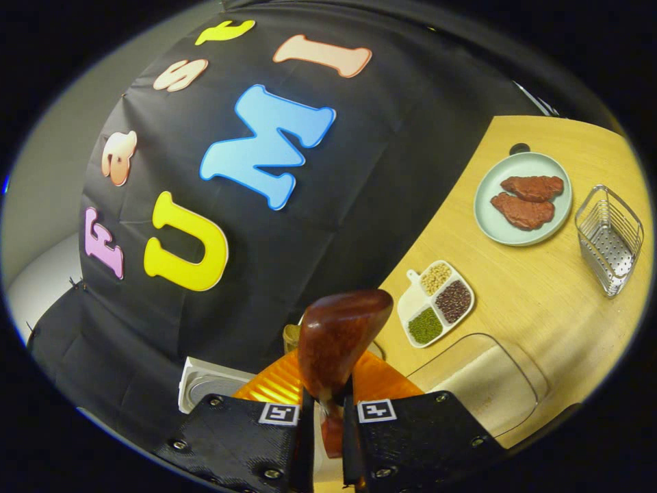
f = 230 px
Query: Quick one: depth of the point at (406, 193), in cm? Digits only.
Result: 58.6
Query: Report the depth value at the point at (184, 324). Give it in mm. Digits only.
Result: 679
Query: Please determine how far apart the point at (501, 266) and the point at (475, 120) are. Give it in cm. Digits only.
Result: 54.6
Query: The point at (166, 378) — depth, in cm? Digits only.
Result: 67.5
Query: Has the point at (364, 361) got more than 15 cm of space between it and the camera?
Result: nope
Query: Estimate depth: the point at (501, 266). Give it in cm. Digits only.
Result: 28.6
